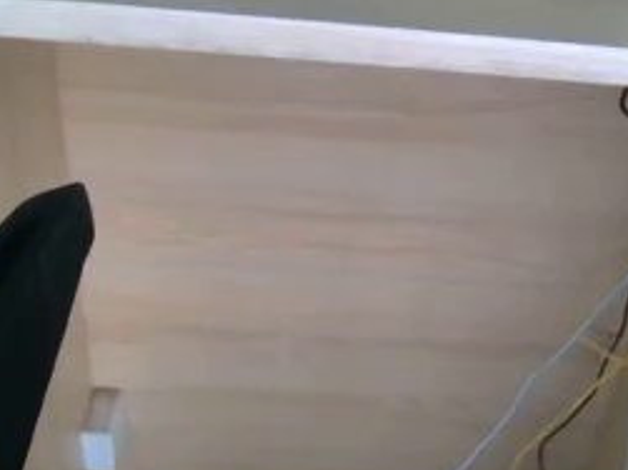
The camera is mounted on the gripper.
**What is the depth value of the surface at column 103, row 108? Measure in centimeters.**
79.4 cm

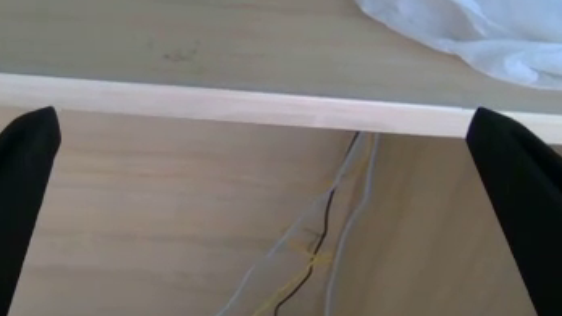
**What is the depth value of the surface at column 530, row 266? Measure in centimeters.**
10.9 cm

